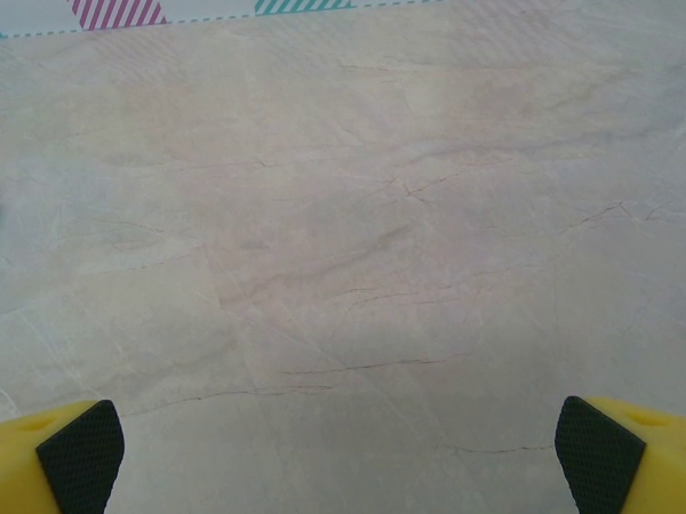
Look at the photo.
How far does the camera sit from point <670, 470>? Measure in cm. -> 6.4 cm from the camera.
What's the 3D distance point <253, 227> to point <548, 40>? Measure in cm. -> About 24.7 cm, straight-line.
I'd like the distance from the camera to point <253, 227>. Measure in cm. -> Roughly 22.9 cm from the viewpoint.
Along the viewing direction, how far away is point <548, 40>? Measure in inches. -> Point <548, 40> sits about 12.3 in away.
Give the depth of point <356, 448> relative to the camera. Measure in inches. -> Point <356, 448> sits about 6.2 in away.
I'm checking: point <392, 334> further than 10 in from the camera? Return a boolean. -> False
